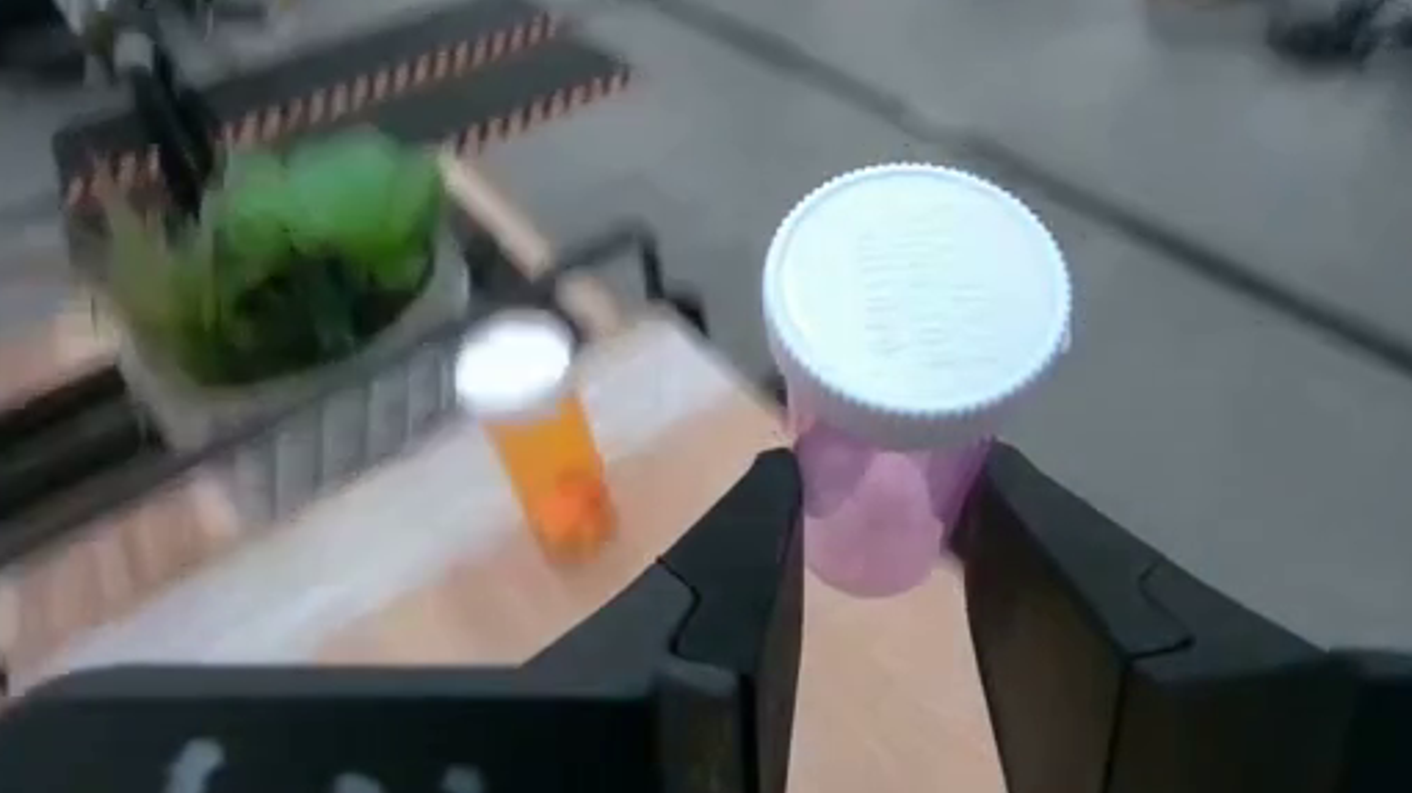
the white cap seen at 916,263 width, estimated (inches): 1
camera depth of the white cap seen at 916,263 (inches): 3
